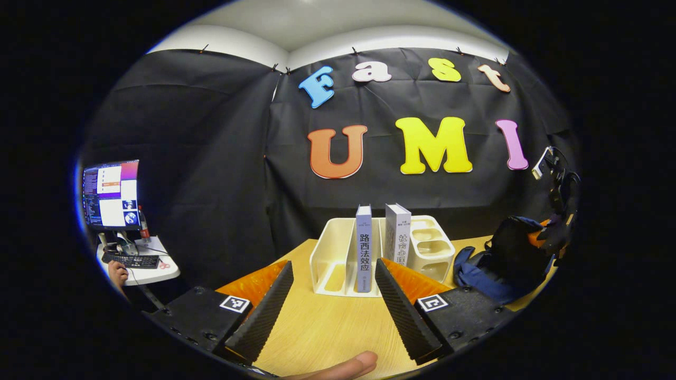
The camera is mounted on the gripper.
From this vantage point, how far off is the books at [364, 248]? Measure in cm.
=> 33.0 cm
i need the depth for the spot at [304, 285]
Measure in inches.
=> 14.8 in
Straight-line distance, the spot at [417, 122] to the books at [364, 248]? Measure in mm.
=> 664 mm
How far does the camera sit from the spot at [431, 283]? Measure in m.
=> 0.087 m
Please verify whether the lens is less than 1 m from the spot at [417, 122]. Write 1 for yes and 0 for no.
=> 1
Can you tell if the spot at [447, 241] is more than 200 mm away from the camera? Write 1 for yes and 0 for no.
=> 1
